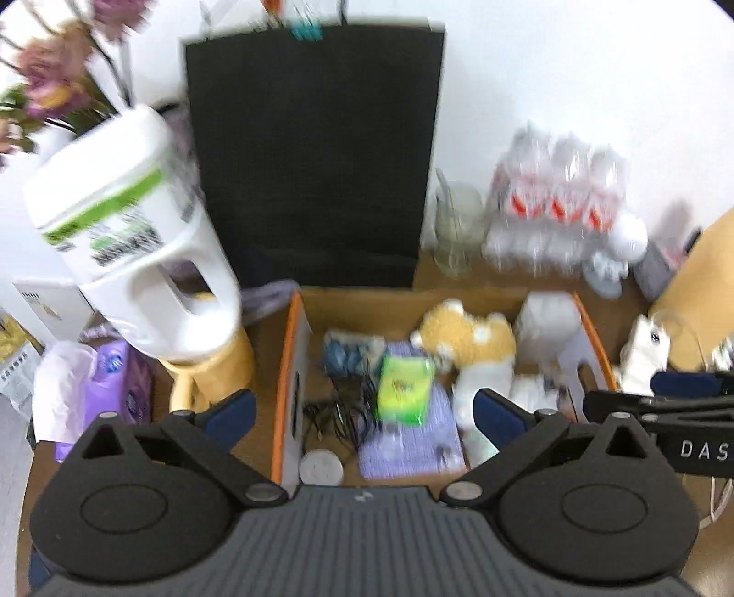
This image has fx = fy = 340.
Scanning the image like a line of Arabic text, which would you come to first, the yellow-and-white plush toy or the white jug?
The yellow-and-white plush toy
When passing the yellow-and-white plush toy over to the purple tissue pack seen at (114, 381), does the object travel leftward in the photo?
Yes
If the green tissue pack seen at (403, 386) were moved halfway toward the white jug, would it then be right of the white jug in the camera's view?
Yes
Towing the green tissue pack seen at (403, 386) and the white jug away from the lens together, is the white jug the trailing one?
Yes
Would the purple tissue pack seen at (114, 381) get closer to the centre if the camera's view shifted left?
Yes
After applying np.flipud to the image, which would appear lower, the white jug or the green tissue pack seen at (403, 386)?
The white jug
